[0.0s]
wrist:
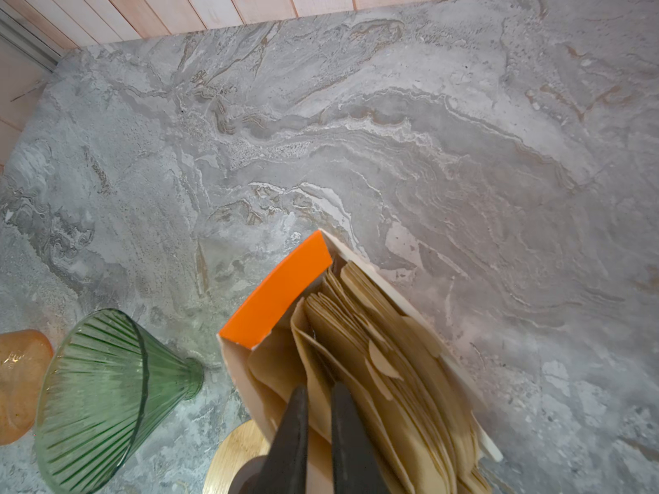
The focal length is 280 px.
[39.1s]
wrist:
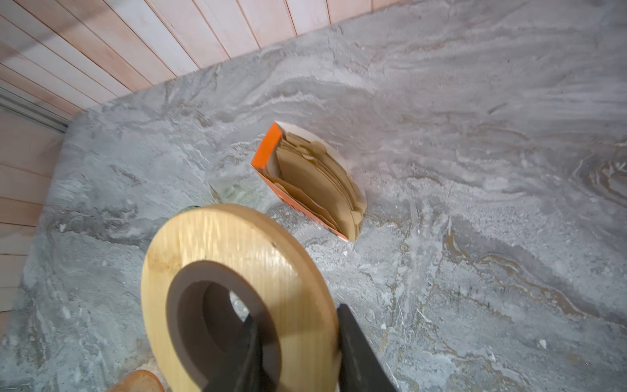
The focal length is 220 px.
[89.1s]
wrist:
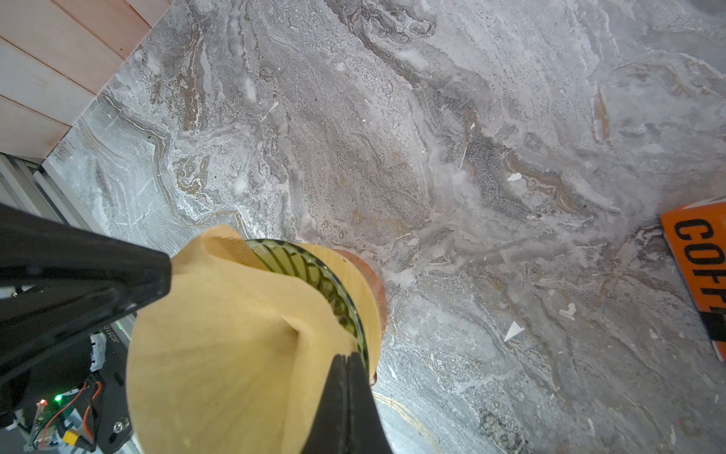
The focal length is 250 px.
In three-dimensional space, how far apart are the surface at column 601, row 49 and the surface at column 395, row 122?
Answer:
Roughly 20.7 cm.
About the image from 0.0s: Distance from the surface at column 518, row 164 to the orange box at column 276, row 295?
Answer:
Roughly 18.9 cm.
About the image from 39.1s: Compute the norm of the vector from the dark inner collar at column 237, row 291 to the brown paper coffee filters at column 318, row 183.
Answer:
Roughly 17.6 cm.
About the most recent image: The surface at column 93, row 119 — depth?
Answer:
Roughly 34.6 cm.
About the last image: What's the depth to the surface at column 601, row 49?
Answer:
Roughly 24.9 cm.
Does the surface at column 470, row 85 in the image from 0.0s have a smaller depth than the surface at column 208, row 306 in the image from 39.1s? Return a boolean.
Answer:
False
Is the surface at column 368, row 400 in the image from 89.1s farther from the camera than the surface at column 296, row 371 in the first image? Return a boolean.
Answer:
False
